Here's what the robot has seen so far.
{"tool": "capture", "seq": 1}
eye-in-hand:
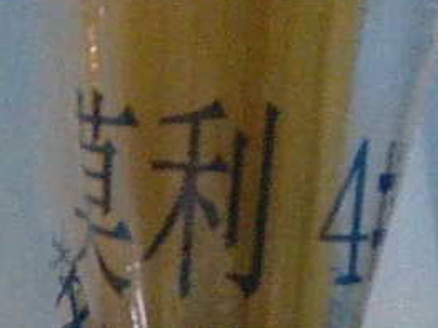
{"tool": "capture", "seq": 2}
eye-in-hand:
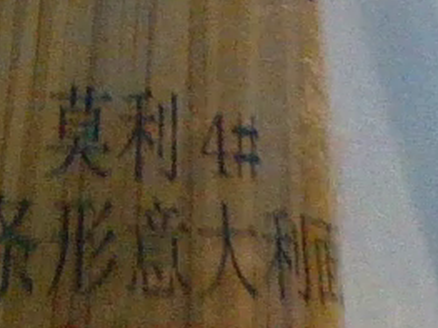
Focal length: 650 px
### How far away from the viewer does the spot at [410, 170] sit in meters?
0.154m.

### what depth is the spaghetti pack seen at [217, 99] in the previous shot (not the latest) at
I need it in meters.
0.056m.

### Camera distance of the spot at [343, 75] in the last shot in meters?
0.156m.

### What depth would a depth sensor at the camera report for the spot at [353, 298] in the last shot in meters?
0.138m.

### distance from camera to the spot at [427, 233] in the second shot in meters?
0.151m.

